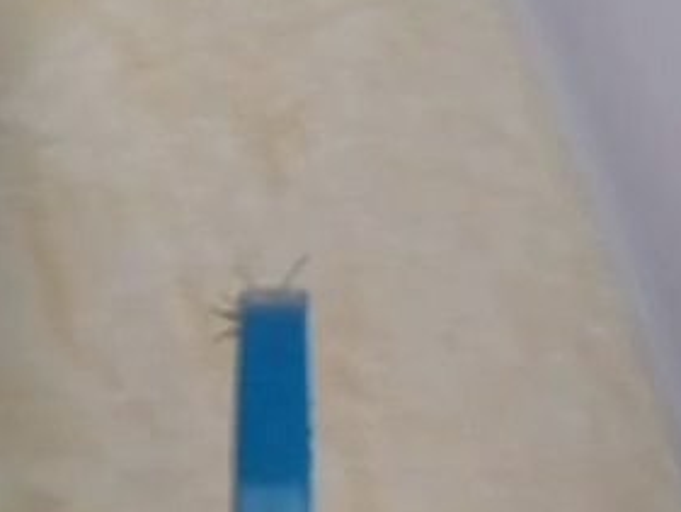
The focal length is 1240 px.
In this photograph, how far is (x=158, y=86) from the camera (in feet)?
1.308

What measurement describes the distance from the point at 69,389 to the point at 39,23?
12.0 cm

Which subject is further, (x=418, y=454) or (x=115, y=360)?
(x=418, y=454)

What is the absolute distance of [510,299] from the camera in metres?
0.503

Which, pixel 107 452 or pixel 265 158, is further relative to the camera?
pixel 265 158

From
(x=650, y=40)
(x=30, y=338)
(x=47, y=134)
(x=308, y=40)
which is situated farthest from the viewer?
(x=650, y=40)

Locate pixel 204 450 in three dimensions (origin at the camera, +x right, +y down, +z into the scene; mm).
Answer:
(-38, 55, 346)

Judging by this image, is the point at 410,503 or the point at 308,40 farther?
the point at 308,40

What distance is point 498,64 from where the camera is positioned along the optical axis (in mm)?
587

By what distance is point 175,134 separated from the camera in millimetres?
395

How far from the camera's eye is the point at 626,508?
50.5 centimetres

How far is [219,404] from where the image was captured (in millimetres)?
358

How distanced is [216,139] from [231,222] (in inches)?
1.21

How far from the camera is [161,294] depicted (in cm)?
35.9

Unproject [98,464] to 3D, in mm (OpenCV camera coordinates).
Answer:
(-63, 54, 316)

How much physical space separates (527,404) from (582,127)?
0.649ft

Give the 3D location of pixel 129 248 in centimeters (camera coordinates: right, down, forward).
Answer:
(-6.1, -0.2, 35.8)

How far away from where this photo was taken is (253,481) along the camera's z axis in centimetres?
12.6

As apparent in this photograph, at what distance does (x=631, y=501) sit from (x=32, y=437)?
0.292 m

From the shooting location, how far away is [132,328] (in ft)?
1.133

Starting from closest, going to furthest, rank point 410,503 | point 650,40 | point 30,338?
point 30,338 < point 410,503 < point 650,40

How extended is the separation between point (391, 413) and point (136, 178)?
4.64 inches

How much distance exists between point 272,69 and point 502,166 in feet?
0.458
